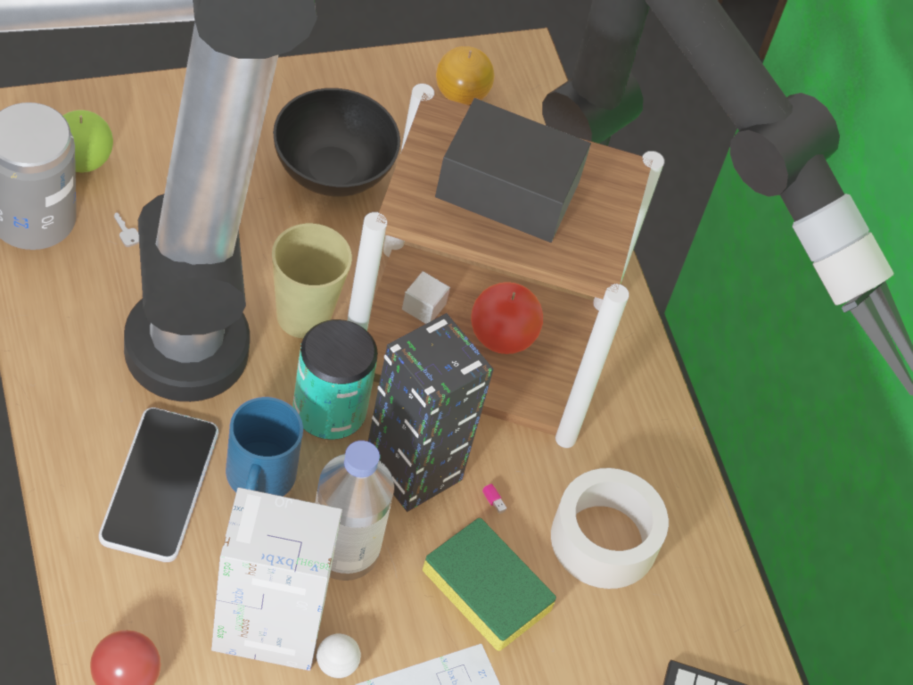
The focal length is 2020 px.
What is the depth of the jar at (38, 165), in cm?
213.1
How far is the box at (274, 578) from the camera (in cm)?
172.3
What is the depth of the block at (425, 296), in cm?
206.7
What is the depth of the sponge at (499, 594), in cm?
191.9
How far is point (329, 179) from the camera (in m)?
2.172
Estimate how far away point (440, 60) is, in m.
2.239
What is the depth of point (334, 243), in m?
2.014
